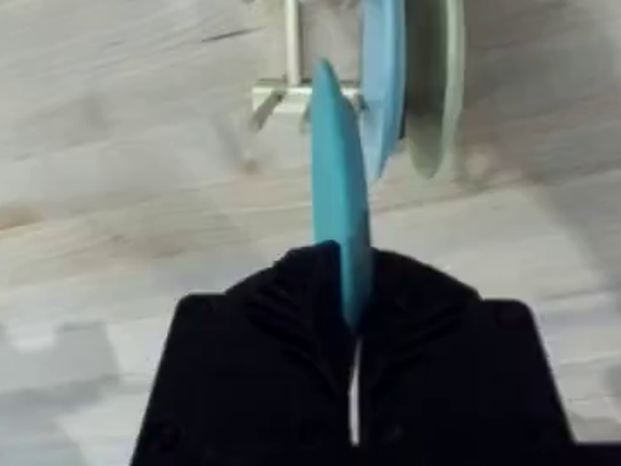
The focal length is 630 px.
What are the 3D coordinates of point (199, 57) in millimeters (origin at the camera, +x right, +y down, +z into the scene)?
(-68, -108, 391)

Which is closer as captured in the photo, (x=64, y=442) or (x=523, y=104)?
(x=523, y=104)

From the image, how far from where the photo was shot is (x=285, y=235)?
437 millimetres

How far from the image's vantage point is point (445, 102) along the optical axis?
0.263 meters

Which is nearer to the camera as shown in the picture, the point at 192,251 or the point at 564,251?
the point at 564,251

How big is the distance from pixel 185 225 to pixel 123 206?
44mm

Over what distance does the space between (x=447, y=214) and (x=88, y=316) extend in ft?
0.919

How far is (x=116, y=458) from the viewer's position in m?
0.556

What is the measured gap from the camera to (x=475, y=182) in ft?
1.317

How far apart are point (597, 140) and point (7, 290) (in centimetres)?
43.1

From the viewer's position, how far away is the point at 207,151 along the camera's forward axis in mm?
417

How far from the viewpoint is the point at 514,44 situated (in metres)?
0.360

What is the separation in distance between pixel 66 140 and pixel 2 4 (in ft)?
0.294

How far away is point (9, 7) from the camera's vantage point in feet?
1.289

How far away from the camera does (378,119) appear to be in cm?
28.9

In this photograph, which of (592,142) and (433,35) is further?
(592,142)

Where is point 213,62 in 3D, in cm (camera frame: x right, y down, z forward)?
(-6.0, -10.5, 39.1)

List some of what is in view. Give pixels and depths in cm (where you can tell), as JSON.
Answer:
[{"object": "cream plate", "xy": [439, 56], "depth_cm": 27.1}, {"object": "pale blue plate", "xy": [382, 44], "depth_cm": 27.2}, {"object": "dish rack", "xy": [288, 35], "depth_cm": 36.6}, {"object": "turquoise plate", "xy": [338, 175]}]
